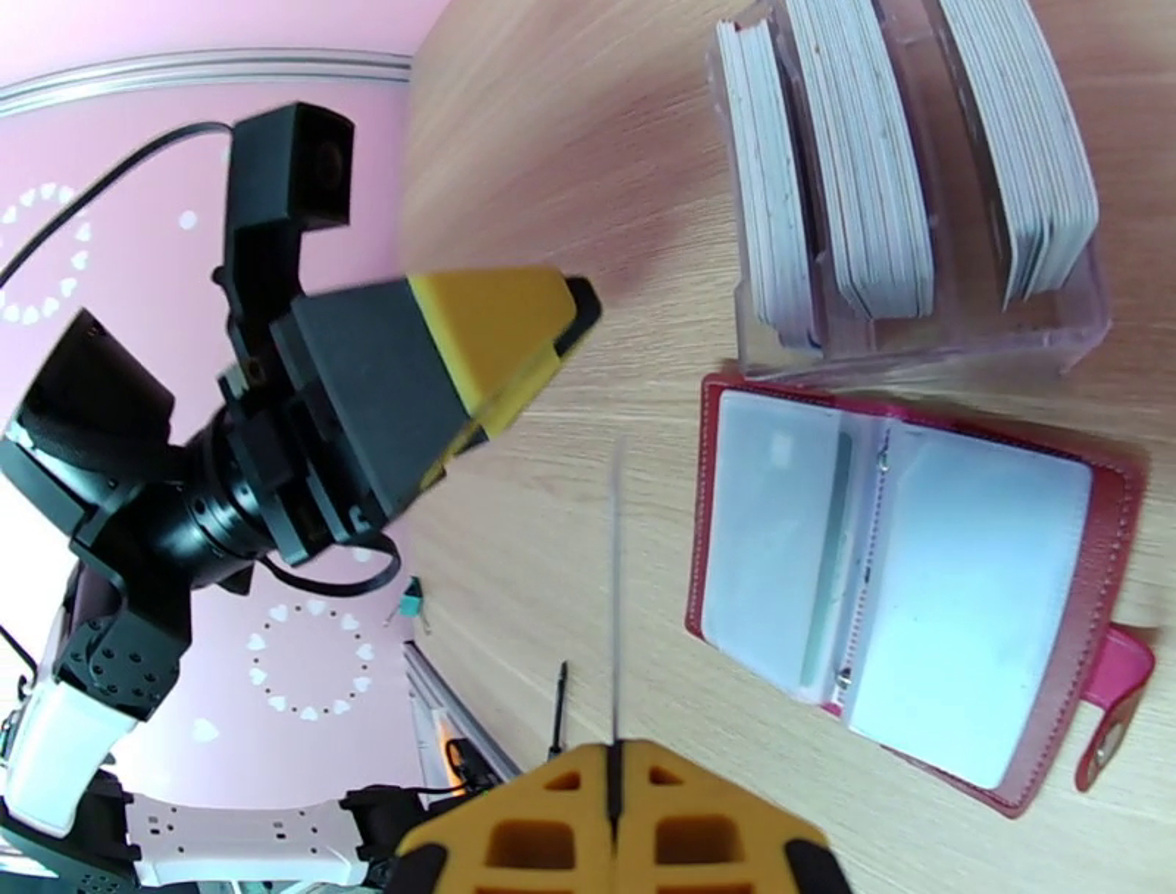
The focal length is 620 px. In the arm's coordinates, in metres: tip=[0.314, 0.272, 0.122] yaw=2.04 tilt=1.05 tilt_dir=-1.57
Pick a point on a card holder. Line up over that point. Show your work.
Card holder: pixel (765, 531)
Spot straight below the gripper: (942, 622)
Offset right in the image ≈ -0.067 m
Offset up in the image ≈ 0.017 m
Image right, in the arm's axes = (cos(yaw), sin(yaw)) = (cos(2.04), sin(2.04)) = (-0.452, 0.892)
Image up, in the arm's axes = (-sin(yaw), cos(yaw)) = (-0.892, -0.452)
Move = offset right · image right + offset up · image up = -0.067 · (-0.452, 0.892) + 0.017 · (-0.892, -0.452) = (0.015, -0.067) m
Target = tip + move = (0.314, 0.272) + (0.015, -0.067) = (0.329, 0.205) m
Distance to move = √(0.015² + (-0.067)²) = 0.069 m
Lined up before the move (within 0.02 m)? 0.069 ≥ 0.02, so no
